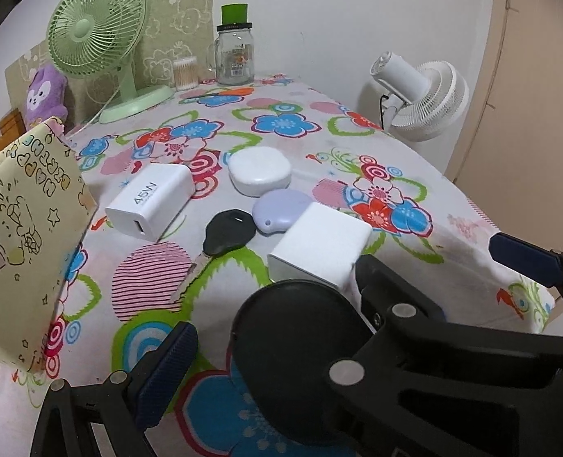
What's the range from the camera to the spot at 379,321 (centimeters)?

7.2 centimeters

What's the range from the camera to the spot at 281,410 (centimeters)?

7.0 centimeters

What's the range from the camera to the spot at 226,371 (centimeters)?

9.9 centimeters

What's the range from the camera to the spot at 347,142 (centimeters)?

25.5 centimeters

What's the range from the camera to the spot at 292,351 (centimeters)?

8.4 centimeters

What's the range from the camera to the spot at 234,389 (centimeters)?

9.3 centimeters

